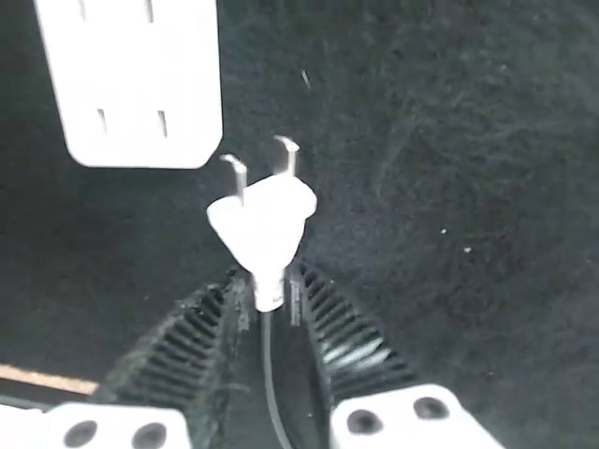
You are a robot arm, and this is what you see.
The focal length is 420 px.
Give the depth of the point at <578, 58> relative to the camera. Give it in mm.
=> 98mm.
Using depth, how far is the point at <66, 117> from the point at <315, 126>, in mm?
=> 54mm.
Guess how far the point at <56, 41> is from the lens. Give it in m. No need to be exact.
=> 0.08m.
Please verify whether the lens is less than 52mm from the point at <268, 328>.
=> No.
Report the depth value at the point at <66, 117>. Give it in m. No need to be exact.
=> 0.08m.
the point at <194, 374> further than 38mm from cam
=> Yes.
